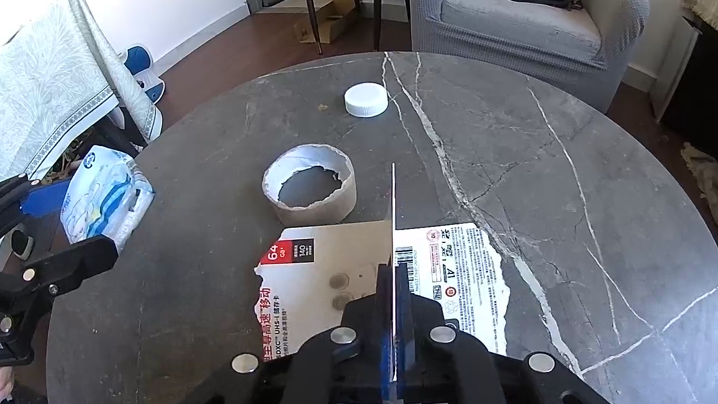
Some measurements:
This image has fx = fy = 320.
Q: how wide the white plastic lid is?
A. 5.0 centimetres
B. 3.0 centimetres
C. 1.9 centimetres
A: B. 3.0 centimetres
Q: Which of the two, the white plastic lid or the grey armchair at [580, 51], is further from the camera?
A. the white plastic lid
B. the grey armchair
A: B. the grey armchair
